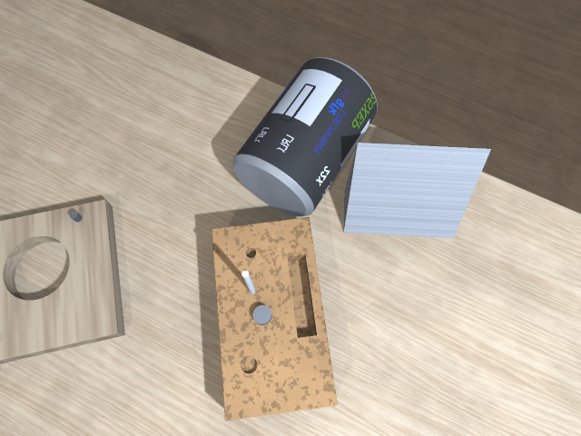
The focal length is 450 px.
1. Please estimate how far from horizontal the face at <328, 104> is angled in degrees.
14 deg
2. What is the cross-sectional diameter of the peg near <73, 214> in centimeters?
0.6 centimeters
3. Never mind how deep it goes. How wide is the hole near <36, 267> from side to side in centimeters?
5.1 centimeters
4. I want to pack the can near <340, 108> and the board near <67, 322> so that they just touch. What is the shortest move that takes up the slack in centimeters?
11.0 centimeters
